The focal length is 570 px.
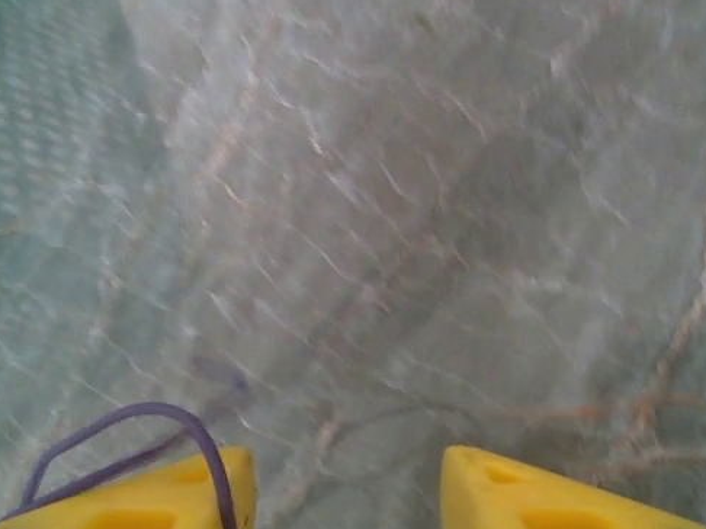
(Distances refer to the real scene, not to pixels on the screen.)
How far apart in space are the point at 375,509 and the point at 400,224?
0.214 feet

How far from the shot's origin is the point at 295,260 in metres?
0.15

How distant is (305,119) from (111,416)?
105 millimetres

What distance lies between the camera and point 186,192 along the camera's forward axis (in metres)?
0.17

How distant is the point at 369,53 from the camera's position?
0.15m

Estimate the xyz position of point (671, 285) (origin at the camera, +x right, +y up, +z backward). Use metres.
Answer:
(0.061, -0.004, -0.108)

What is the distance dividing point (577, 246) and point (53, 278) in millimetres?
169

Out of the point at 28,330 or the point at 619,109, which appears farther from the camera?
the point at 28,330

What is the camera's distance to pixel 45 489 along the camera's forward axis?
6.92 inches

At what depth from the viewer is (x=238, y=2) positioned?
180 millimetres

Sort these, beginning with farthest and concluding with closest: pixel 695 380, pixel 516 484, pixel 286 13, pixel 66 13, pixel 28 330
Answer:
1. pixel 66 13
2. pixel 28 330
3. pixel 286 13
4. pixel 695 380
5. pixel 516 484

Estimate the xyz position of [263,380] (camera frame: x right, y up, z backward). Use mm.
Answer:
(-23, -30, -146)

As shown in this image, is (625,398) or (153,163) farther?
(153,163)

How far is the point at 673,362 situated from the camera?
0.346ft

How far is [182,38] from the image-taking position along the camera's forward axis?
0.619ft

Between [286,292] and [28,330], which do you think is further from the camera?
[28,330]

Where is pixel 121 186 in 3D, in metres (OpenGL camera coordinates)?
(-0.077, 0.026, -0.188)

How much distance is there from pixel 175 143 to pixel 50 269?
66 millimetres

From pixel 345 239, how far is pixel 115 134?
0.10 m

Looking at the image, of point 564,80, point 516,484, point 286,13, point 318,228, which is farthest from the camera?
point 286,13

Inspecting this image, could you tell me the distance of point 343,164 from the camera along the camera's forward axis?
5.84 inches

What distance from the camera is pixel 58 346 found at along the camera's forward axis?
18.6 cm

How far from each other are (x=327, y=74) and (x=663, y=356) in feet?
0.35
